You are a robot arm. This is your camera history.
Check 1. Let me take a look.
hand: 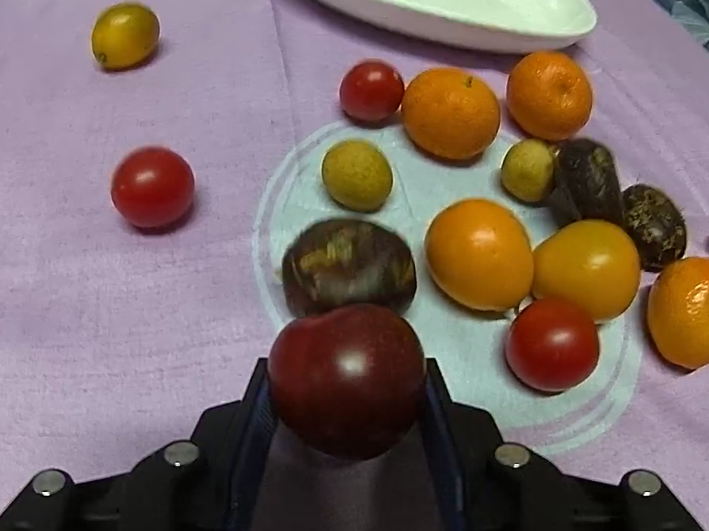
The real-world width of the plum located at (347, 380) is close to 4 centimeters.
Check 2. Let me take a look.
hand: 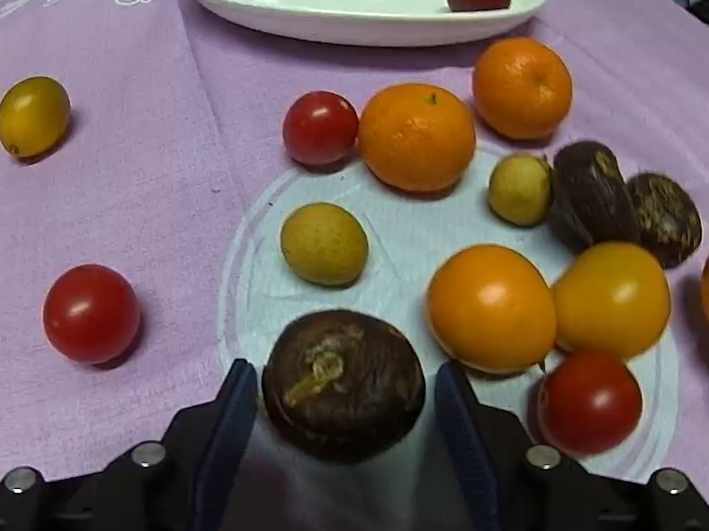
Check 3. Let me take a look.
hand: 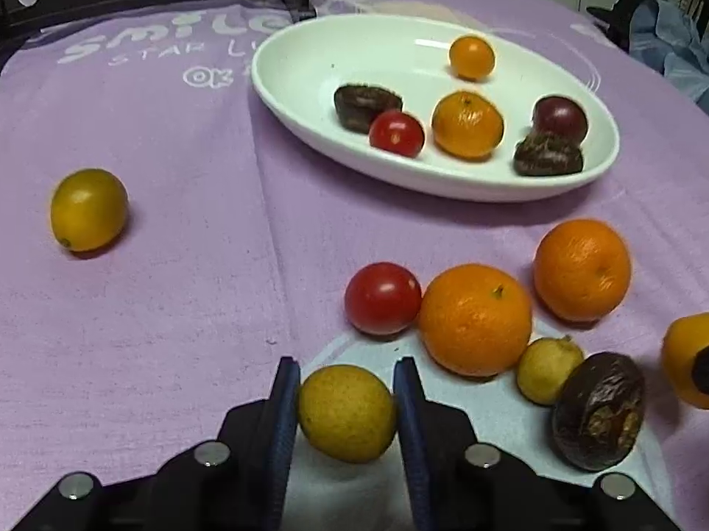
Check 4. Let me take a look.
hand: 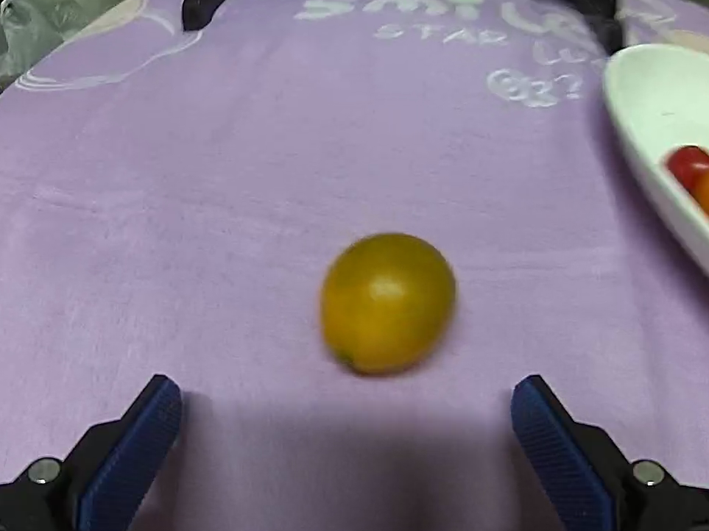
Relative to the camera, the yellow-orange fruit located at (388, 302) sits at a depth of 11 centimeters.
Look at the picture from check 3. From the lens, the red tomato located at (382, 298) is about 16 centimeters away.
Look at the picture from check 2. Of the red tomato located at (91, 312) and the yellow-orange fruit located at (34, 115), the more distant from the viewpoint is the yellow-orange fruit.
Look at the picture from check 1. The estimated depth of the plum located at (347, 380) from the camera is 9 centimeters.
